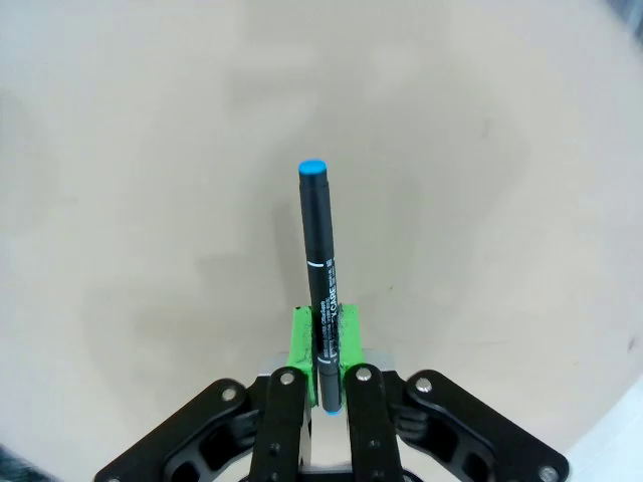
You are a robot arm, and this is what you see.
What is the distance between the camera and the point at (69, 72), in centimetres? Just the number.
15.3
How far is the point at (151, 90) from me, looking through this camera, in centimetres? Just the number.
15.5
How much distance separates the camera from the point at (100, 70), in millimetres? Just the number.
153
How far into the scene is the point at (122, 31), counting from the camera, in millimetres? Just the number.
144
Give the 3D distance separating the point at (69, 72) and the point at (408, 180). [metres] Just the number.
0.192
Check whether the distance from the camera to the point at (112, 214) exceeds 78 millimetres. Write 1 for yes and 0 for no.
1
